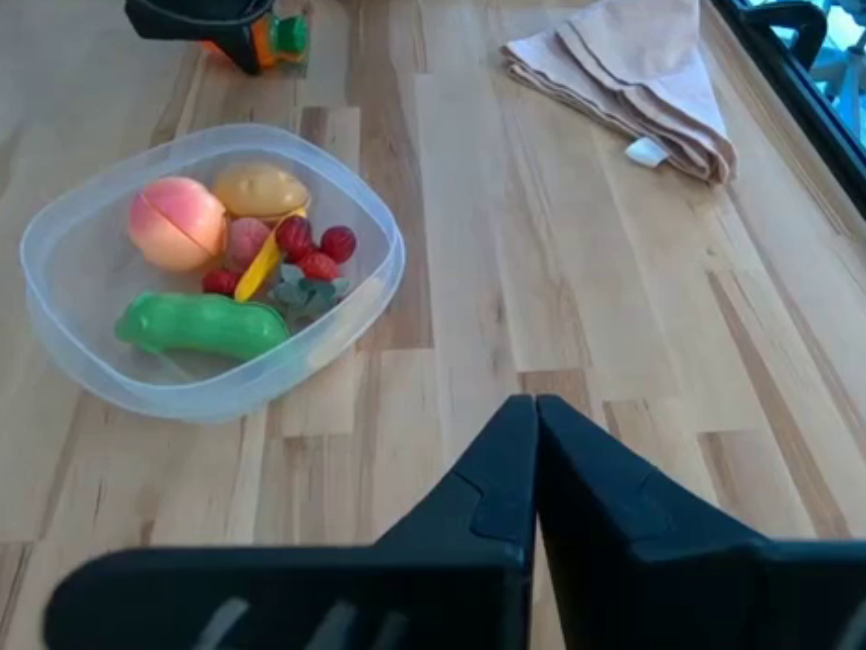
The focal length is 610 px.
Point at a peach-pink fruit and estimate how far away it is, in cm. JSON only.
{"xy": [179, 216], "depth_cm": 31.5}
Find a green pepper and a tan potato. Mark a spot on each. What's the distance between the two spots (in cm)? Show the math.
Green pepper: at (203, 323), depth: about 29.5 cm
Tan potato: at (263, 185), depth: about 34.5 cm
Offset in the image plane: about 7.9 cm
Depth offset = 34.5 - 29.5 = 5.0 cm
Total distance = sqrt(offset in the image plane^2 + depth offset^2) = sqrt(7.9^2 + 5.0^2) = 9.3 cm
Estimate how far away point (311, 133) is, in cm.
44.2
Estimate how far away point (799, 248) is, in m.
0.405
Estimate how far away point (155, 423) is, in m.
0.296
